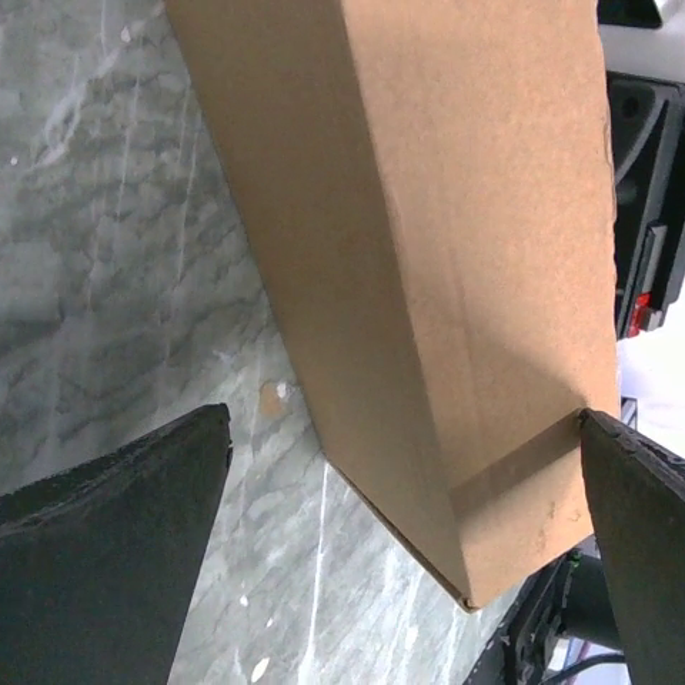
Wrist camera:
[request] Give the along-axis distance from the fingertip plane to the box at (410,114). Answer in meters.
[reply] 0.015m.
[request] side-to-side offset of the box from fingertips
Answer in meters.
[reply] 0.003m right.
